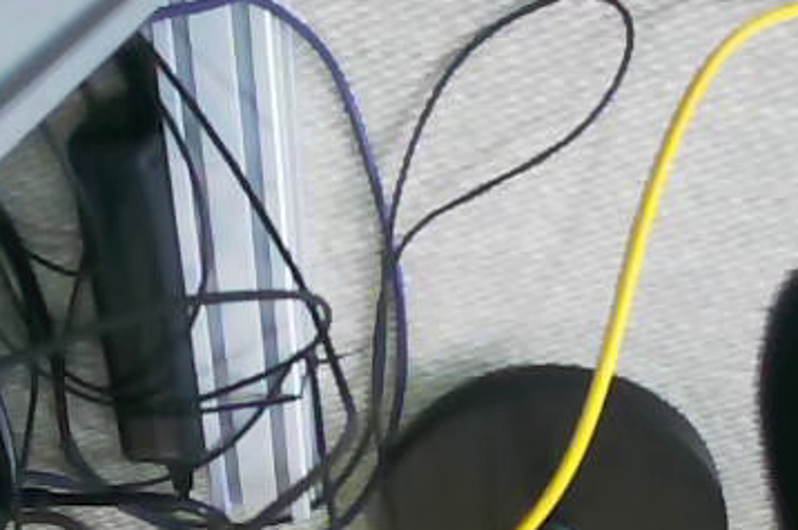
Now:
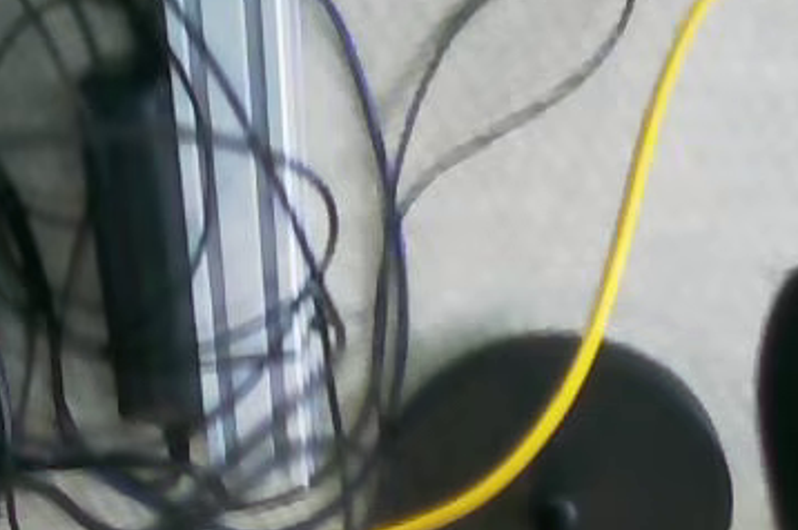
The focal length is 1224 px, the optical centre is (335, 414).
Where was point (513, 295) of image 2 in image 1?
[511, 328]
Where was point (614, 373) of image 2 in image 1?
[616, 404]
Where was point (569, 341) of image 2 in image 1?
[570, 373]
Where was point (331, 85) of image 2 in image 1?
[324, 124]
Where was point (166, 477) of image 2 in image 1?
[172, 505]
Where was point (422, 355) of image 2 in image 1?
[421, 384]
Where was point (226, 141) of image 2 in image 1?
[220, 186]
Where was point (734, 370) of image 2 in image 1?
[731, 401]
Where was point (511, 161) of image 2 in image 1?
[508, 200]
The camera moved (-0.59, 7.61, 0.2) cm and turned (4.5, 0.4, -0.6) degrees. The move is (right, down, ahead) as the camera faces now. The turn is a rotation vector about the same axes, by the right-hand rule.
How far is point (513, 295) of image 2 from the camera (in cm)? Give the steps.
Match in image 1: (511, 328)
Lens distortion: small
Without the rotation = (511, 328) rotated by (-4.5, -0.4, 0.6) degrees = (502, 426)
Shift in y = 426 - 295 = 131 px
Pixels from centre = 426 - 414 = 12 px
Depth = (focal length × move down - pixels from centre × move ahead) / shift = (1224 × 7.61 - 12 × 0.2) / 131 = (9314.64 - 2.4) / 131 = 9312.24 / 131 = 71.1 cm
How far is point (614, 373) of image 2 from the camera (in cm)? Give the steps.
Match in image 1: (616, 404)
Lens distortion: small
Without the rotation = (616, 404) rotated by (-4.5, -0.4, 0.6) degrees = (607, 503)
Shift in y = 503 - 373 = 130 px
Pixels from centre = 503 - 414 = 89 px
Depth = (focal length × move down - pixels from centre × move ahead) / shift = (1224 × 7.61 - 89 × 0.2) / 130 = (9314.64 - 17.8) / 130 = 9296.84 / 130 = 71.5 cm
